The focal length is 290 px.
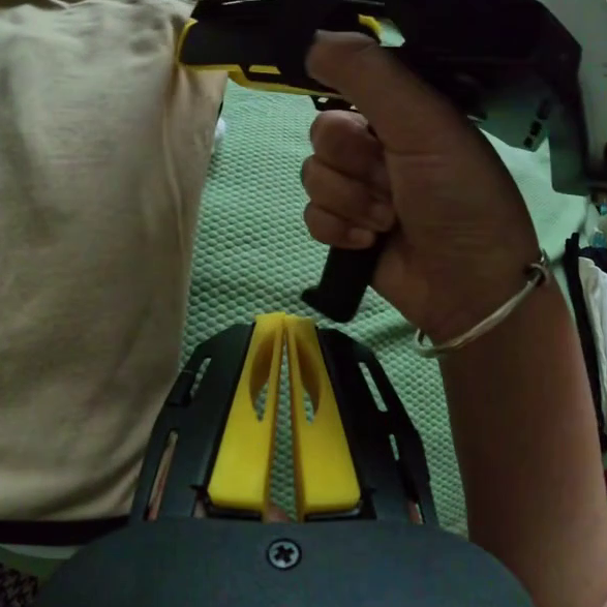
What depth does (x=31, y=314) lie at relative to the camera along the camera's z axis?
9.3cm

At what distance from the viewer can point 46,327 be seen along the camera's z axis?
0.098 meters

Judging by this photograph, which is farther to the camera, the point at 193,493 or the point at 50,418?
the point at 50,418

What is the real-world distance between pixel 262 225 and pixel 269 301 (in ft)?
0.215

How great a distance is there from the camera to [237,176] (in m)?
0.247

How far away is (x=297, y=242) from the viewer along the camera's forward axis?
24.1 centimetres

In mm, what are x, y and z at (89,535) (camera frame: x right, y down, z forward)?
(-119, 126, 99)

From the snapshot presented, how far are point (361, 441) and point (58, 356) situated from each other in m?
0.132

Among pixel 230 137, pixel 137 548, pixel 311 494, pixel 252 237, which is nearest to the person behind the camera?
pixel 137 548

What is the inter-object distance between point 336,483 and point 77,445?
0.127 meters

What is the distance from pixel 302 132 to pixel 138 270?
10.01 inches

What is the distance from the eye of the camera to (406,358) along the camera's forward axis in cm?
24.2

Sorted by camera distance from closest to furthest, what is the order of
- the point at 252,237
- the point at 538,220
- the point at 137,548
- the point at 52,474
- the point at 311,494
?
the point at 137,548 → the point at 311,494 → the point at 52,474 → the point at 252,237 → the point at 538,220

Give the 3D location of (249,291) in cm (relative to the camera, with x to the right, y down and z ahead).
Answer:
(-4.0, -1.0, 21.5)

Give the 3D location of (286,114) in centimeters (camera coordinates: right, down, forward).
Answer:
(-1.7, -22.6, 30.8)

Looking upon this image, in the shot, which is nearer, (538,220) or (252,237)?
(252,237)

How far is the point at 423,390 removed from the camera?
0.776 feet

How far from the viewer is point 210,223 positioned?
22.2 centimetres

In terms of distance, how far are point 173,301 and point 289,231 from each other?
120 millimetres

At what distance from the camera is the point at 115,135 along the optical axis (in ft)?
0.381

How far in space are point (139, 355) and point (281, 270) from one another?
0.126m

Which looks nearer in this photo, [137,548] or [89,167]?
[137,548]

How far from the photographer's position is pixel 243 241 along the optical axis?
22.5 centimetres
